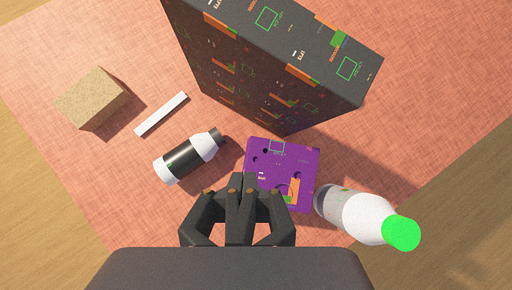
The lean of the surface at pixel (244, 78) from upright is 0 degrees.
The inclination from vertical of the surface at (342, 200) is 0 degrees.
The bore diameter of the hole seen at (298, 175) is 1 cm.
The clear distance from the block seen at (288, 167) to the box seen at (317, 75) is 1 cm.
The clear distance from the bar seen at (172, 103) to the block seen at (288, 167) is 11 cm.
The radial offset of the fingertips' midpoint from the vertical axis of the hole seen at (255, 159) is 3 cm.
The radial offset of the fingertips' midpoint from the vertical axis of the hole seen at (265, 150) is 4 cm.
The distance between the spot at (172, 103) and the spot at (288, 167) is 20 cm.
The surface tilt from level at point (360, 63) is 0 degrees.
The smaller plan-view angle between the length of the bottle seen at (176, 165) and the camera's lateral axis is 35 degrees.
